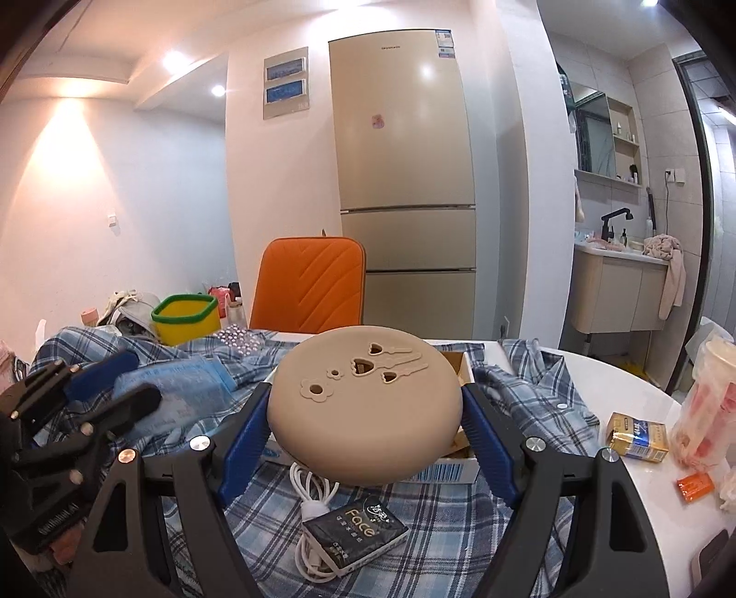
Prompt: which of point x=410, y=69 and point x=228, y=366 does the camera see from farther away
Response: point x=410, y=69

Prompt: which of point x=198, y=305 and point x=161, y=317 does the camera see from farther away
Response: point x=198, y=305

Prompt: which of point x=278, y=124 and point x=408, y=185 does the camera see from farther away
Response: point x=278, y=124

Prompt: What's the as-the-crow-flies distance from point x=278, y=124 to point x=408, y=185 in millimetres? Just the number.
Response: 1078

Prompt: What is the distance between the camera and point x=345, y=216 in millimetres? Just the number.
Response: 1069

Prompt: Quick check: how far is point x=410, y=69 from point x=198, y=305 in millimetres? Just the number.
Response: 1110

